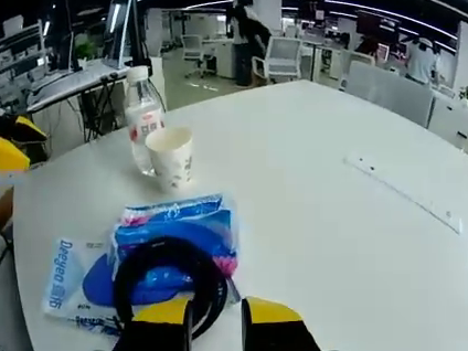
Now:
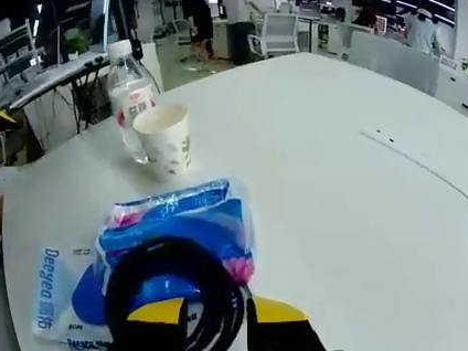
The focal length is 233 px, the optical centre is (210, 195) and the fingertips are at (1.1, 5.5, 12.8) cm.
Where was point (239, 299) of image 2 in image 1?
[224, 289]
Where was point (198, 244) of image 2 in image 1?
[193, 244]
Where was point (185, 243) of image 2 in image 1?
[183, 243]
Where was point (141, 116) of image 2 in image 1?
[152, 135]
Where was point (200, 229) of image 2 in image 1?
[196, 232]
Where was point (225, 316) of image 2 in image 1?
[212, 301]
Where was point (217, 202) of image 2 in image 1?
[212, 212]
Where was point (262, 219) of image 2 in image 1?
[248, 228]
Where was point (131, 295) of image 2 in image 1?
[136, 282]
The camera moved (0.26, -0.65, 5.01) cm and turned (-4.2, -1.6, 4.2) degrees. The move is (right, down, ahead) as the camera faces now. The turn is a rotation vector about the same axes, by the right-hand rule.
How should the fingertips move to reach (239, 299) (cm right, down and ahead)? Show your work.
Match in image 1: (224, 289)
Lens distortion: small
Without the rotation = (224, 289) rotated by (4.2, 1.6, -4.2) degrees = (236, 268)
Shift in y = 268 - 299 = -31 px
Pixels from centre = 268 - 195 = 73 px
Depth = (focal length * move down - pixels from centre * move ahead) / shift = (233 * (-0.65) - 73 * 5.01) / (-31) = (-151.45 - 365.73) / (-31) = -517.18 / (-31) = 16.7 cm
Right of the camera ~ 2.2 cm
Down from the camera ~ 8.1 cm
From the fingertips = (right, down, depth) - fingertips = (2.2, 8.1, 16.7) - (1.1, 5.5, 12.8) = (1.1, 2.6, 3.9) cm
Between the fingers? no
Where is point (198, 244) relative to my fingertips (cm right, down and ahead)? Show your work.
Match in image 1: (193, 244)
Lens distortion: small
Without the rotation = (193, 244) rotated by (4.2, 1.6, -4.2) degrees = (203, 227)
Shift in y = 227 - 244 = -17 px
Pixels from centre = 227 - 195 = 32 px
Depth = (focal length * move down - pixels from centre * move ahead) / shift = (233 * (-0.65) - 32 * 5.01) / (-17) = (-151.45 - 160.32) / (-17) = -311.77 / (-17) = 18.3 cm
Right of the camera = (x - centre x) * depth / focal length = (198 - 210) * 18.3 / 233 = -0.9 cm
Down from the camera = (y - centre y) * depth / focal length = (244 - 195) * 18.3 / 233 = 3.8 cm
From the fingertips = (right, down, depth) - fingertips = (-0.9, 3.8, 18.3) - (1.1, 5.5, 12.8) = (-2.0, -1.7, 5.5) cm
Between the fingers? no
